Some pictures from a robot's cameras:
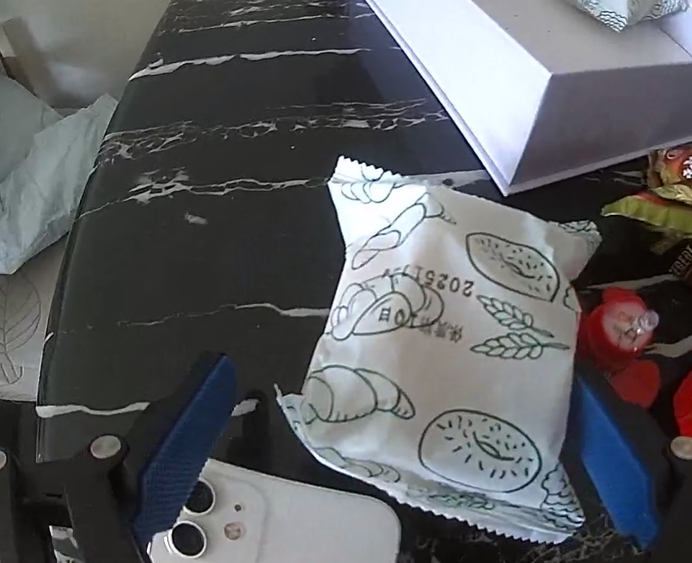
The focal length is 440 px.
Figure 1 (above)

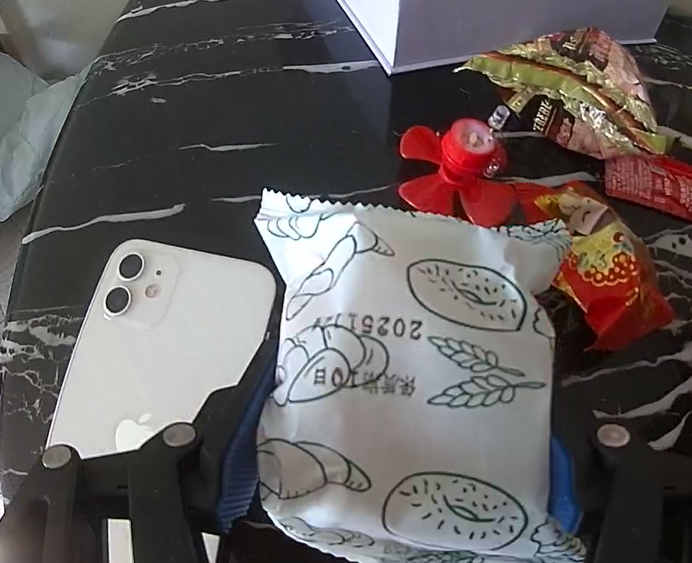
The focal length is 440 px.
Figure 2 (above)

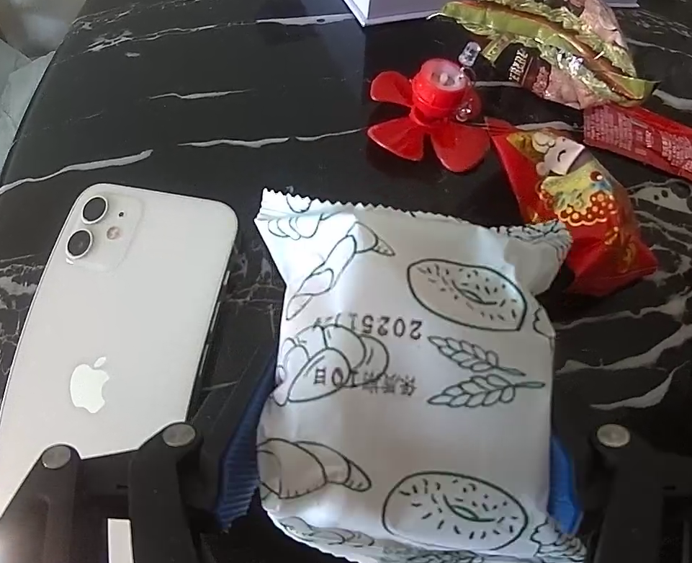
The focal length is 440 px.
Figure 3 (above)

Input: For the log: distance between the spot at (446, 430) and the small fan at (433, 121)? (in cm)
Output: 11.5 cm
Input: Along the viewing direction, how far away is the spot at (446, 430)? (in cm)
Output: 8.1 cm
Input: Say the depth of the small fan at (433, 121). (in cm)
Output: 15.4 cm
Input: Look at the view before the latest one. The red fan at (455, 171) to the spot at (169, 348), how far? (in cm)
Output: 12.1 cm
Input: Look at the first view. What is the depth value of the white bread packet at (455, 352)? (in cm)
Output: 9.8 cm
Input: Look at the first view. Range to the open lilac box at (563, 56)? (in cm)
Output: 20.9 cm
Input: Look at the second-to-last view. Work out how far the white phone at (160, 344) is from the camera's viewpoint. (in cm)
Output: 14.2 cm
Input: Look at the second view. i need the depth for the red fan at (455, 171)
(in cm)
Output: 15.9 cm
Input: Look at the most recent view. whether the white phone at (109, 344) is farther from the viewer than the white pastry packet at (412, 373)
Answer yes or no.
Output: yes
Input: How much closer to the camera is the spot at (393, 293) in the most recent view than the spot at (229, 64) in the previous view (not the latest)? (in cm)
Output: 12.7 cm
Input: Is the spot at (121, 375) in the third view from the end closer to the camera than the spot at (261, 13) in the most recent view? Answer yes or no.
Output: yes
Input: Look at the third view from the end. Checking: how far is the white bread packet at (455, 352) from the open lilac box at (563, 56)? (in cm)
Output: 20.8 cm
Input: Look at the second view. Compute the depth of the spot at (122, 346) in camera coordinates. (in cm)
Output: 14.2 cm
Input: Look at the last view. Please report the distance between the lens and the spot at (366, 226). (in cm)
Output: 10.0 cm
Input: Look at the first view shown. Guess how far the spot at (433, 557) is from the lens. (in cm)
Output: 11.1 cm
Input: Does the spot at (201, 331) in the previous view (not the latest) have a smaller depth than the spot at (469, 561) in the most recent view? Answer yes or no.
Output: no
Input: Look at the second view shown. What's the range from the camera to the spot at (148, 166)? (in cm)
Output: 18.7 cm
